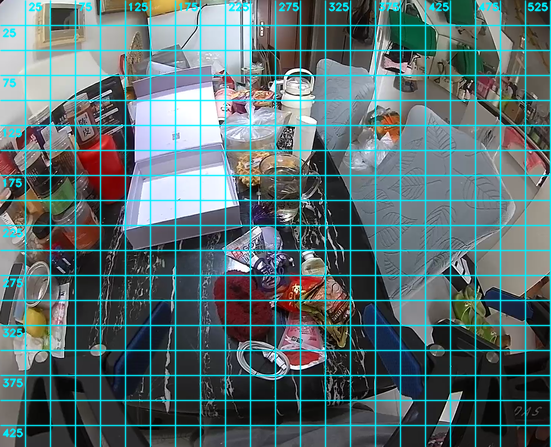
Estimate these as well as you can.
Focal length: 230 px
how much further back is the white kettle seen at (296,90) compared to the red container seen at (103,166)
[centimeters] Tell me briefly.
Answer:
About 23 cm further away.
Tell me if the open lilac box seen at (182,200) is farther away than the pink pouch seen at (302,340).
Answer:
Yep
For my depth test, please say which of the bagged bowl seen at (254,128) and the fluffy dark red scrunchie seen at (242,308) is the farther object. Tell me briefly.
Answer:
I think the bagged bowl.
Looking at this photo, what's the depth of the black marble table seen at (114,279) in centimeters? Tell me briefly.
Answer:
Looks like 35 cm.
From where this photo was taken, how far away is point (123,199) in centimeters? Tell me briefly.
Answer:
Depth: 48 cm.
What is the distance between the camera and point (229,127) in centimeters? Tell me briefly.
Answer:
Somewhere near 52 cm.
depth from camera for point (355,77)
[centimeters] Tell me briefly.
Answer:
Point (355,77) sits about 72 cm away.
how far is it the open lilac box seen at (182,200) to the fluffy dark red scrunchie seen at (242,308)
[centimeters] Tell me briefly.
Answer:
About 29 cm apart.
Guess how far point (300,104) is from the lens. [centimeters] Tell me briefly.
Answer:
Estimated at 65 cm.
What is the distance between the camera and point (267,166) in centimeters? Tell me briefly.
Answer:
About 42 cm from the camera.
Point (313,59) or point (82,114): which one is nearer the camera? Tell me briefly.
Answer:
Pretty sure it's point (82,114).
